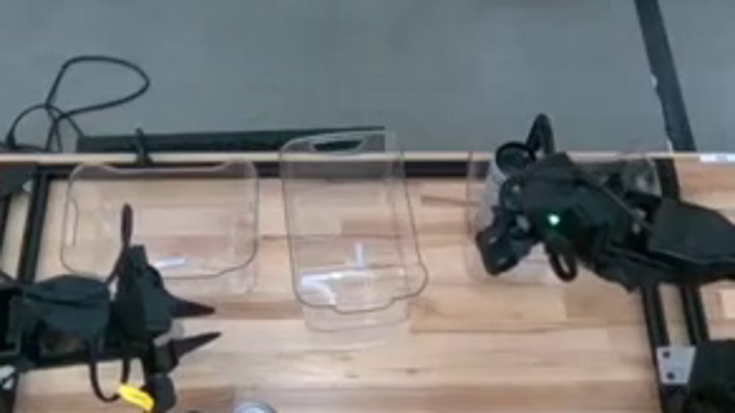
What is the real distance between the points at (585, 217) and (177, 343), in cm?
43.1
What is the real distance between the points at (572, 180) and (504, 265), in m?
0.16
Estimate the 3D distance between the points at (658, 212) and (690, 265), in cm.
6.0
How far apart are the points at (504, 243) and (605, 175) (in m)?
0.14
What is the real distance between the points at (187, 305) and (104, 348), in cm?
11.3
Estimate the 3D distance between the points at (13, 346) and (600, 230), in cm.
57.0
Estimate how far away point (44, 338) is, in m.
0.76
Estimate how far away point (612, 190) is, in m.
0.90
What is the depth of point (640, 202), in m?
0.79
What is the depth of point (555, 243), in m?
0.86
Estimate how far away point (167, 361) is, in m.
0.84
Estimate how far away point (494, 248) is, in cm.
87.7
